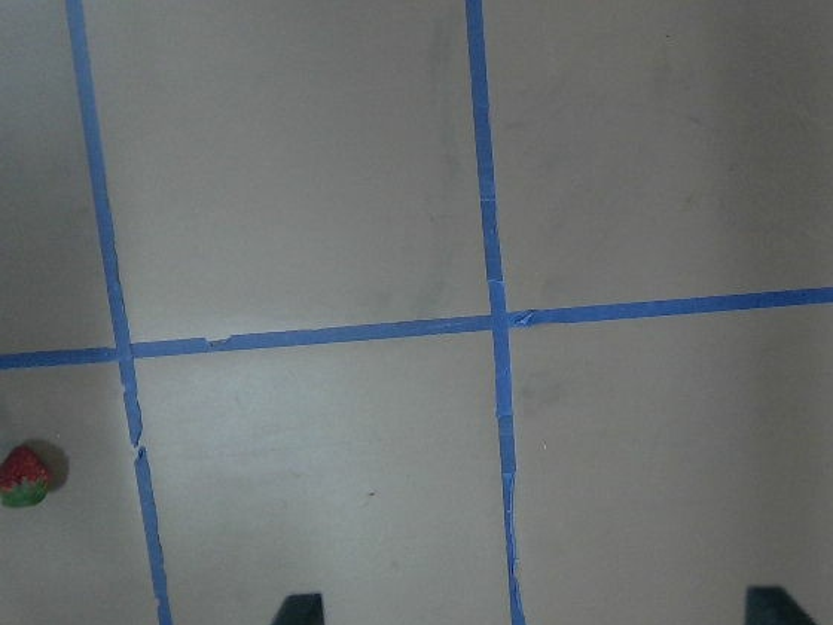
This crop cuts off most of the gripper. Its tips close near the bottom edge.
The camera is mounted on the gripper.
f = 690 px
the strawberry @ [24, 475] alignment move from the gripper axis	30 cm to the left / 5 cm down
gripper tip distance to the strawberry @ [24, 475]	41 cm
